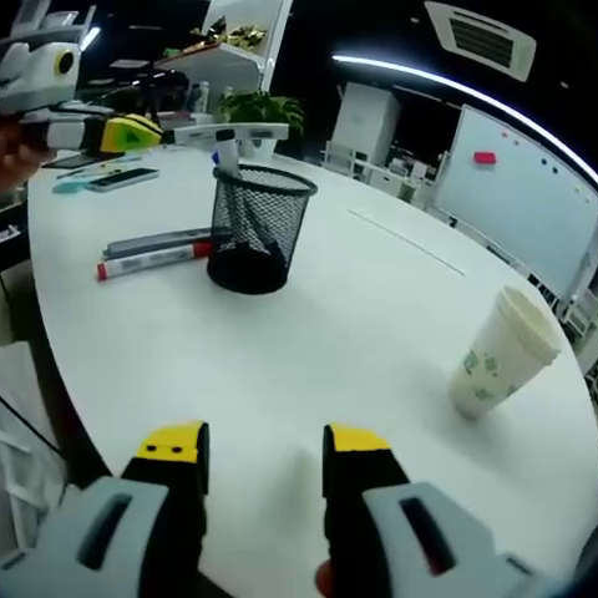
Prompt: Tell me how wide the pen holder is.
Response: Approximately 70 mm

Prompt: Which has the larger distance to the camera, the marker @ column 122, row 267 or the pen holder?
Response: The marker

